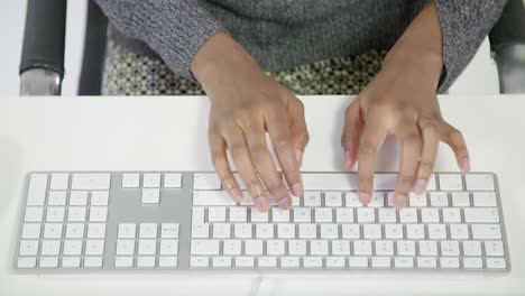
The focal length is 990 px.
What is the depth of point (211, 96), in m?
0.923
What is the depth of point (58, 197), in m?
0.865
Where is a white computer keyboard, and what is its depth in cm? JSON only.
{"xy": [249, 232], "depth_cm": 84.7}
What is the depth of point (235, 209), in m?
0.857
